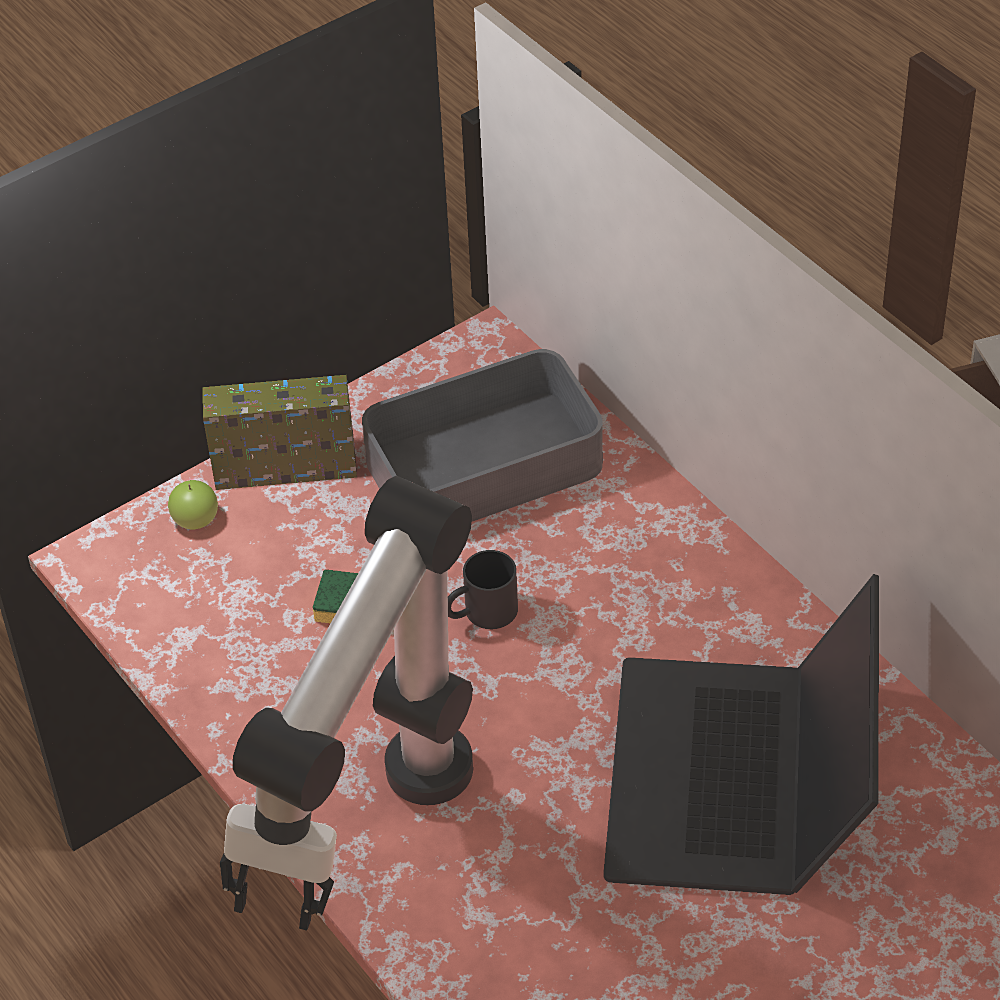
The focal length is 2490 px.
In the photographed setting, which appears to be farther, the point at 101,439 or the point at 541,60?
the point at 101,439

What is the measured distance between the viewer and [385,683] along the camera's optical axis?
310.2 cm

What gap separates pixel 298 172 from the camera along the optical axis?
3602mm

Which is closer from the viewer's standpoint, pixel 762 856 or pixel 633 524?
pixel 762 856

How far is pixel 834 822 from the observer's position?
119.09 inches

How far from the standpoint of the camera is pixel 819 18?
18.814ft

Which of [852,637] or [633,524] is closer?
[852,637]

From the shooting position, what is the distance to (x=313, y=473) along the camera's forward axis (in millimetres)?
3583

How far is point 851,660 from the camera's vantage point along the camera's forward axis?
10.315ft

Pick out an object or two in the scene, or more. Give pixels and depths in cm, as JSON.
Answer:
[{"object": "mug", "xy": [488, 590], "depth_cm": 334.0}, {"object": "laptop", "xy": [746, 763], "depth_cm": 322.0}]

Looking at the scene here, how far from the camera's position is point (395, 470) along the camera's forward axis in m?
3.60

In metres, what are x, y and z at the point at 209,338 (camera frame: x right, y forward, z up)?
(-0.431, 3.696, 0.240)

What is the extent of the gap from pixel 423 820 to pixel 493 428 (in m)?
0.69

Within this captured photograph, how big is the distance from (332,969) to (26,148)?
2.25 metres

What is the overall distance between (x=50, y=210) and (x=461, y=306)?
1.86 metres

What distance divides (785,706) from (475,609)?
1.439 feet

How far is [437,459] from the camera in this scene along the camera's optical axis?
3.61 m

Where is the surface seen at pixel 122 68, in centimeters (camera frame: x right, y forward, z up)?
(-86.3, 569.9, 98.7)
